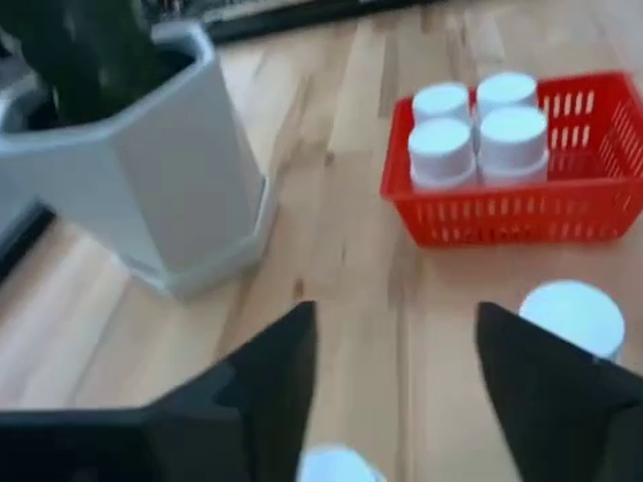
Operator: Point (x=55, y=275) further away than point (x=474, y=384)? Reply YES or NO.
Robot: YES
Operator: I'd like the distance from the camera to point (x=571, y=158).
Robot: ~0.314 meters
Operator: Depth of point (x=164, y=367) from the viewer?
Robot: ~0.305 meters
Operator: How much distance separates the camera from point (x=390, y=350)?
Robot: ~0.268 meters
